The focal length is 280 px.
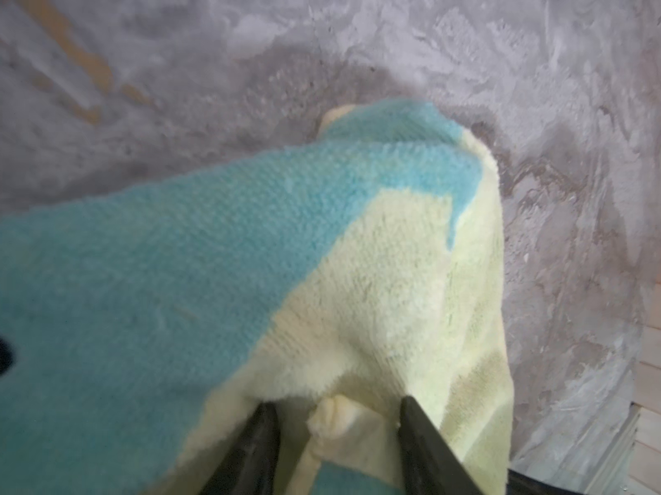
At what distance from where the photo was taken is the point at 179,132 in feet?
0.242

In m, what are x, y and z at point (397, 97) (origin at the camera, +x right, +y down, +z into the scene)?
(0.026, -0.053, 0.106)

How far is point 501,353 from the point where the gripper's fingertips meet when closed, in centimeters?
11.9

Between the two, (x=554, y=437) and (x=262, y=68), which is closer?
(x=262, y=68)

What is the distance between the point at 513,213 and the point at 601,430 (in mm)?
399

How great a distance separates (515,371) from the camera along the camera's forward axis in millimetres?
193

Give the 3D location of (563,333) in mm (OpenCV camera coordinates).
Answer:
(198, 69, 228)

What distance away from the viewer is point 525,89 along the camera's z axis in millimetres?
148

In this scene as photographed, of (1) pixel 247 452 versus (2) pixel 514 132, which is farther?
(2) pixel 514 132

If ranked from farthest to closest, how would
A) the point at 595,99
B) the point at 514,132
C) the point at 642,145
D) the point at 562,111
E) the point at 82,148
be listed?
the point at 642,145
the point at 595,99
the point at 562,111
the point at 514,132
the point at 82,148

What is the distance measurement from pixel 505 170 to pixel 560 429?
27.0 cm

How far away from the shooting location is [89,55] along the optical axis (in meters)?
0.064

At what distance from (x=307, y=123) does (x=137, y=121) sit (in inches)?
1.78

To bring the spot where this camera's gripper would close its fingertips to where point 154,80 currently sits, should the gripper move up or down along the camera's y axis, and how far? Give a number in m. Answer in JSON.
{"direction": "up", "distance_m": 0.091}

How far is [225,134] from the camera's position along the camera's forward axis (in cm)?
7.9

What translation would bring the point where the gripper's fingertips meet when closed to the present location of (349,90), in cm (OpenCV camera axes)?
(0.5, -10.3, 0.3)

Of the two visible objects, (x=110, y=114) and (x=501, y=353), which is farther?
(x=501, y=353)

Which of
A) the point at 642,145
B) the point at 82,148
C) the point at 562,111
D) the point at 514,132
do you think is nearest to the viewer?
the point at 82,148

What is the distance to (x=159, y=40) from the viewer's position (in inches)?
2.72

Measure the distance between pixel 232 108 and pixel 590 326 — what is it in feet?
1.166

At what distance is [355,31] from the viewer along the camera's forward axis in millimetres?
94

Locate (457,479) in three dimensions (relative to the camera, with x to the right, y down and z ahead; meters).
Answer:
(0.028, 0.047, 0.058)

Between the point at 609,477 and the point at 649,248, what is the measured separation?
352 mm

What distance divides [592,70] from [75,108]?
0.274 m

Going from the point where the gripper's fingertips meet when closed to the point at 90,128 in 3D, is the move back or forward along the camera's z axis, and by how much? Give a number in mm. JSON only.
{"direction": "back", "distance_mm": 28}

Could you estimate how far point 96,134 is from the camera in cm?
6.6

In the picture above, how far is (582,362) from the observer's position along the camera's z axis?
0.876 ft
